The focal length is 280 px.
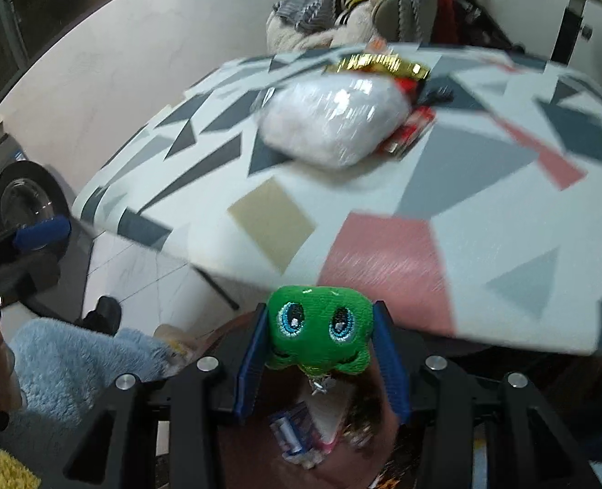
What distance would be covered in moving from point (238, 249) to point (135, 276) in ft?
3.271

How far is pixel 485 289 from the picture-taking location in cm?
13.0

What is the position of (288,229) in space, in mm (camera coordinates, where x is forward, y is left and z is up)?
(200, 9, 10)

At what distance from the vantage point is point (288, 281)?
18.0 cm

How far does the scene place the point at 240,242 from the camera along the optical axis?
0.678 ft

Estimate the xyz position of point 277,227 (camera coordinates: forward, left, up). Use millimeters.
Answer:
(204, 17, 12)

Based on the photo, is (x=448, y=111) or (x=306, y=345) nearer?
(x=306, y=345)

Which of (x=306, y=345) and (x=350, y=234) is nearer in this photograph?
(x=306, y=345)

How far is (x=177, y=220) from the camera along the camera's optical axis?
25.0 centimetres

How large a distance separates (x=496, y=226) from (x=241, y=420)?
0.175 metres

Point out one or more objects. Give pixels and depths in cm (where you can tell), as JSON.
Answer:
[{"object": "green plush frog", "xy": [319, 330], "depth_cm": 10.9}, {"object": "washing machine", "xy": [14, 195]}]

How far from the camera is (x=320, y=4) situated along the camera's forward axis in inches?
26.62

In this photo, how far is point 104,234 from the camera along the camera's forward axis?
1275 mm

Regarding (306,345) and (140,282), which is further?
(140,282)

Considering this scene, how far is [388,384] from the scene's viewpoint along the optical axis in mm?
80

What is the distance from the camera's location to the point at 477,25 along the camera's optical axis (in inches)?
26.60

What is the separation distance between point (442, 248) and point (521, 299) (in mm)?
59
